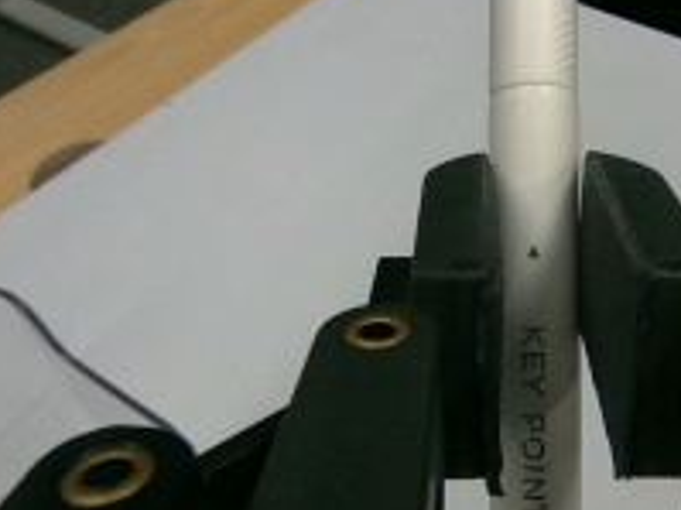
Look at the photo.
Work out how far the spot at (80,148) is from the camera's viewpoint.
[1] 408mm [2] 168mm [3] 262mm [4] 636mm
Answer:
[1]
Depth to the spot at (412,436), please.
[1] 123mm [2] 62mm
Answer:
[2]
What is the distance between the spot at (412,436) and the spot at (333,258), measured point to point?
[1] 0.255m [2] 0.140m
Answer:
[1]
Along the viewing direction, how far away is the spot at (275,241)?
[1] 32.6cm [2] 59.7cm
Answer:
[1]
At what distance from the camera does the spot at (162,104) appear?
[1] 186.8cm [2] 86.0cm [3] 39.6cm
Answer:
[3]
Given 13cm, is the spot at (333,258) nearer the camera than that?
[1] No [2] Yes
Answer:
[1]
